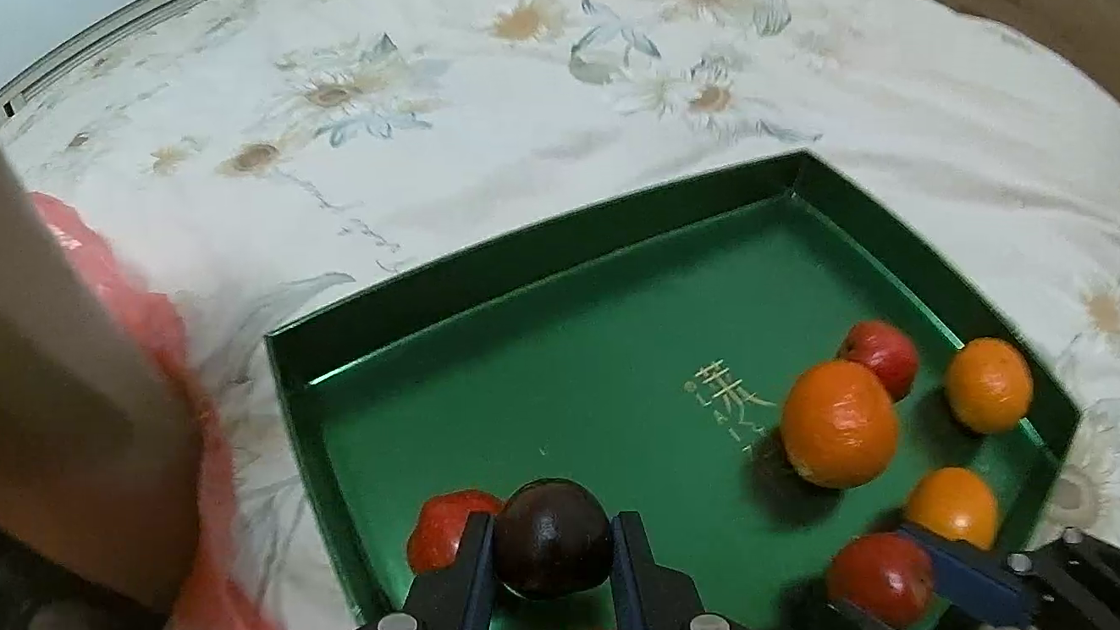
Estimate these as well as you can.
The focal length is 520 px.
Prompt: A shout from the camera bounces off each object. Which of the dark brown round fruit at (553,543) or the red apple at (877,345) sends its echo back slower? Format: JSON
Response: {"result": "the red apple"}

Prompt: Is it untrue that the dark brown round fruit at (553,543) is not left of the red apple? Format: JSON
Response: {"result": "yes"}

Prompt: If a depth cutoff kept only the closer of the red apple and the dark brown round fruit at (553,543), would the red apple be kept? Format: JSON
Response: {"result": "no"}

Prompt: To keep the dark brown round fruit at (553,543) from colliding with the red apple, which sideways direction in the image should it not be moved, right or left? Format: JSON
Response: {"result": "right"}

